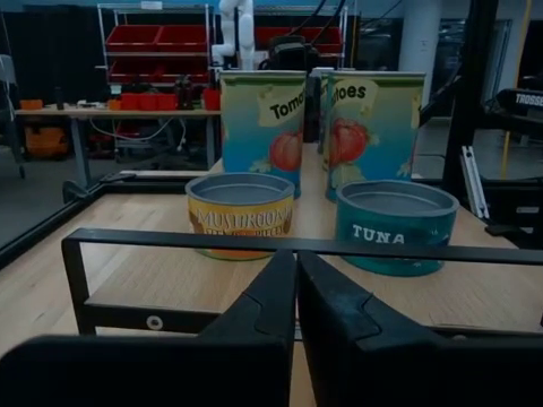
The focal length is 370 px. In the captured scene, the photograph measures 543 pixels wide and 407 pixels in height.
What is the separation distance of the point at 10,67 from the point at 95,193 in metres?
3.681

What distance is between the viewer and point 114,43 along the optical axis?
12.508 feet

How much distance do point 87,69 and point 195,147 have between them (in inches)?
55.87

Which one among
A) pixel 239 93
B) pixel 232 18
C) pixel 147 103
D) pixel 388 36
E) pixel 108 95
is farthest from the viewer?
pixel 388 36

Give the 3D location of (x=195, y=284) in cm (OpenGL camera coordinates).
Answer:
(-3.8, -4.0, -18.2)

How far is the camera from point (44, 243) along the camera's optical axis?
54.4 cm

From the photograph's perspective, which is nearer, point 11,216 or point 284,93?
point 284,93

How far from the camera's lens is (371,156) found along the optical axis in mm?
274

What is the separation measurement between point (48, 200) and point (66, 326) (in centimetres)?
339.7

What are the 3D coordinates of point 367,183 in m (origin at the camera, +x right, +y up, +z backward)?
(0.060, 0.012, -0.231)

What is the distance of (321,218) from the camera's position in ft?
0.873

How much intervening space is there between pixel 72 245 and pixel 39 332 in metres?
0.269

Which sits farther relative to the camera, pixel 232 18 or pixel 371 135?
pixel 232 18

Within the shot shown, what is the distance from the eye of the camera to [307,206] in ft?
0.959

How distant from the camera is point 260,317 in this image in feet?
0.211

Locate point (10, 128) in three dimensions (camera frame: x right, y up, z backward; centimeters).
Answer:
(-260.1, 75.0, -360.2)

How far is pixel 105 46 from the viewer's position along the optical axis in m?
3.774

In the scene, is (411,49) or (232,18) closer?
(232,18)

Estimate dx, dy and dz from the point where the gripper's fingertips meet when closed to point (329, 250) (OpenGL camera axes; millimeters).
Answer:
(19, -2, -65)

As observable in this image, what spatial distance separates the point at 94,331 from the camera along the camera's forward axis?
0.171m

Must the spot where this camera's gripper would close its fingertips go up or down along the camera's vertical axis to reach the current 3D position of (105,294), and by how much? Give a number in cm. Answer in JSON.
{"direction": "down", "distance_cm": 2.3}

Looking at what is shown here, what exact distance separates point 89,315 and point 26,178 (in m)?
4.493

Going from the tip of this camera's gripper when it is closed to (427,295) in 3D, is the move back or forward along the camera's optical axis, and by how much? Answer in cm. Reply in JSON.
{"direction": "forward", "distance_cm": 6.3}

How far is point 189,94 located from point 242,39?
756 mm

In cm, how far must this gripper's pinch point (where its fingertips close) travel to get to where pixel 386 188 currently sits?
14.2

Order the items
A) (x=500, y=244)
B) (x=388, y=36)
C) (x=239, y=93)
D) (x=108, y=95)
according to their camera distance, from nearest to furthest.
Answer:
(x=239, y=93) < (x=500, y=244) < (x=108, y=95) < (x=388, y=36)

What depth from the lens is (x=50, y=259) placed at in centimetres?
49.8
